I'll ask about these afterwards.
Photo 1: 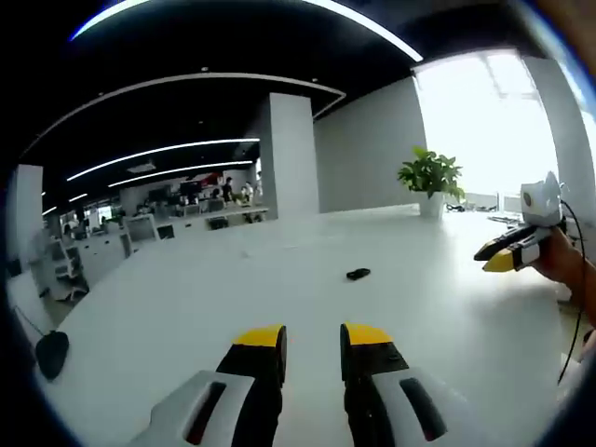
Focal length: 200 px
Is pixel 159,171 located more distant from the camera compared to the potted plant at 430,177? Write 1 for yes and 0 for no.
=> 1
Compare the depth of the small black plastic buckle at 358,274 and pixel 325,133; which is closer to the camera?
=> small black plastic buckle at 358,274
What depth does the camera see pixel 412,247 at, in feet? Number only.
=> 1.4
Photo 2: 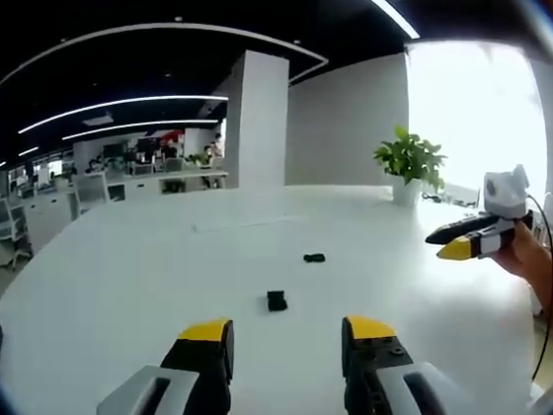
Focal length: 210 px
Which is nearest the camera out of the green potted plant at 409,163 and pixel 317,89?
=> green potted plant at 409,163
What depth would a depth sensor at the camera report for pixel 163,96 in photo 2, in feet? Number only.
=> 11.2
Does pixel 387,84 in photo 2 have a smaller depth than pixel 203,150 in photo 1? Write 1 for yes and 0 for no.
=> 1
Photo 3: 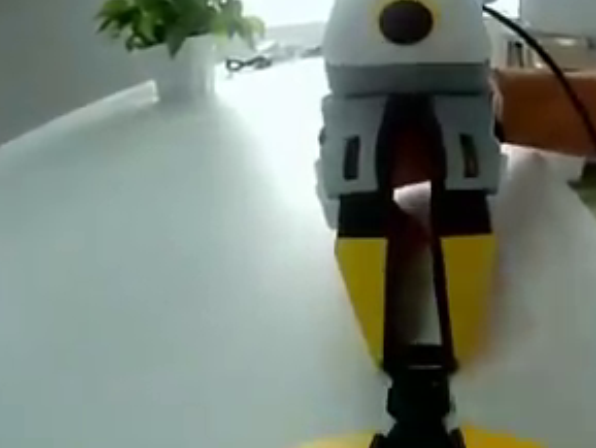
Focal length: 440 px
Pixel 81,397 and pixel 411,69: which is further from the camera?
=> pixel 411,69
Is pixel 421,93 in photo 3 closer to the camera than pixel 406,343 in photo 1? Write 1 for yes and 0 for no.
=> 0
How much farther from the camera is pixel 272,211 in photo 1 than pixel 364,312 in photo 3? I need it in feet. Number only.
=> 8.5
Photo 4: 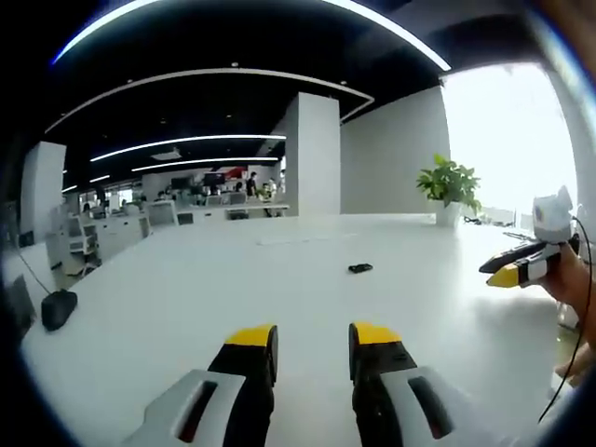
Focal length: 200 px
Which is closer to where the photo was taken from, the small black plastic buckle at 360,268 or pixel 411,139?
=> small black plastic buckle at 360,268
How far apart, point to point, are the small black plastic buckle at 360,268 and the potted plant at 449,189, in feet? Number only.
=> 2.4
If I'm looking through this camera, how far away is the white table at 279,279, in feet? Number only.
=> 1.0
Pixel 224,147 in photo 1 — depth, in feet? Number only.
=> 14.3
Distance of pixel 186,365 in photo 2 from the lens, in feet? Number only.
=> 0.2
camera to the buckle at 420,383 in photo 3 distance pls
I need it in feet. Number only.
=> 0.5
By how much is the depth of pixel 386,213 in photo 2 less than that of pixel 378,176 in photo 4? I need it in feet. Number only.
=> 7.1
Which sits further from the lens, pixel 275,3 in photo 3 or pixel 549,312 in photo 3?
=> pixel 275,3 in photo 3
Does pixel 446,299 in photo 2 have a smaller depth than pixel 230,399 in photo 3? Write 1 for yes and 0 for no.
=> 0
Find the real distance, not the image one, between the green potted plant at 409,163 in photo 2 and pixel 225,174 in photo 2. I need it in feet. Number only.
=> 6.5
